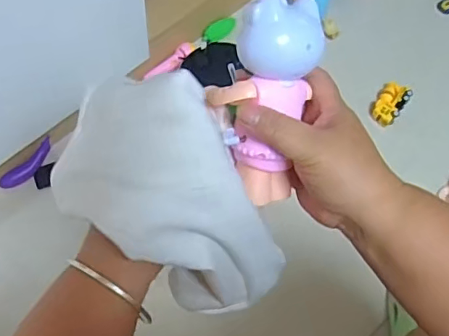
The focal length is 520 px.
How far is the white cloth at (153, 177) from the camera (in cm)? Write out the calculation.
Opposite edges: (104, 82), (216, 313)
Physical span: about 17.3 cm
Apparent span = sqrt((216 - 104)^2 + (313 - 82)^2) = 257 px
Distance from the camera = focal length * physical span / apparent span = 520 * 17.3 / 257 = 35.0 cm
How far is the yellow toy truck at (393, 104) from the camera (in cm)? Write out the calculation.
Opposite edges: (406, 86), (380, 125)
Physical span: about 8.7 cm
Apparent span = sqrt((406 - 380)^2 + (125 - 86)^2) = 47 px
Distance from the camera = focal length * physical span / apparent span = 520 * 8.7 / 47 = 96.3 cm
